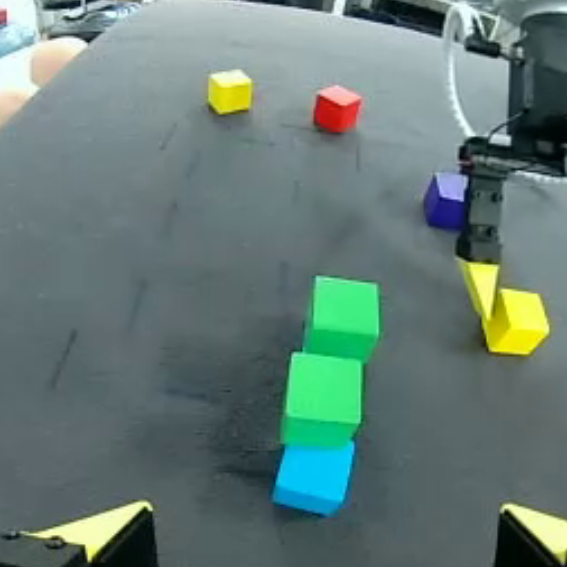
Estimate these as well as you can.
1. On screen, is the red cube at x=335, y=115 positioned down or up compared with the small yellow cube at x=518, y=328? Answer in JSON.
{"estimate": "up"}
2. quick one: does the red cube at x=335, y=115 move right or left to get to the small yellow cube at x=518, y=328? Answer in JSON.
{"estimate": "right"}
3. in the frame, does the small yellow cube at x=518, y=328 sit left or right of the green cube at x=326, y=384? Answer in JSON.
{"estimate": "right"}
